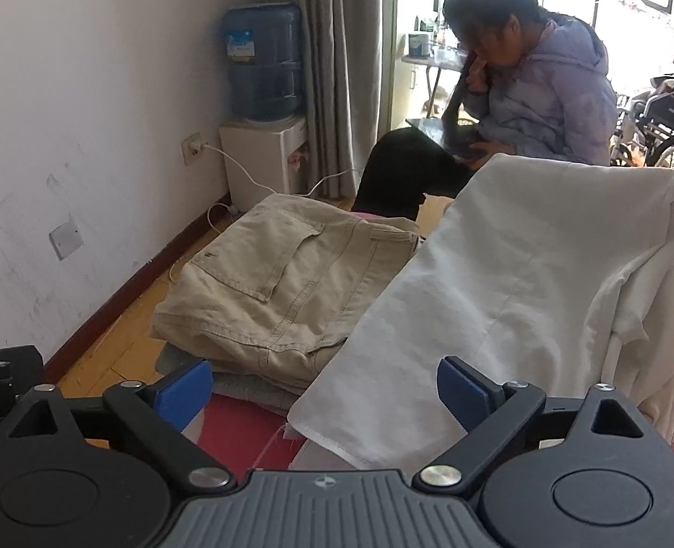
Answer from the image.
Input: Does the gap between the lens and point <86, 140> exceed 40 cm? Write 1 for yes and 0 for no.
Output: 1
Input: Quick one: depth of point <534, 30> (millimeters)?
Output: I'd estimate 670 mm.
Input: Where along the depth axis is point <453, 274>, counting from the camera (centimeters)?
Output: I'd say 27.6 cm.
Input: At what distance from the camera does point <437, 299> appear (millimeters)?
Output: Maybe 257 mm.
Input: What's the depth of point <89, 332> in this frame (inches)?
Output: I'd say 37.5 in.
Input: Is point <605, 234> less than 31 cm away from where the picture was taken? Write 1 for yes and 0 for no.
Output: 1
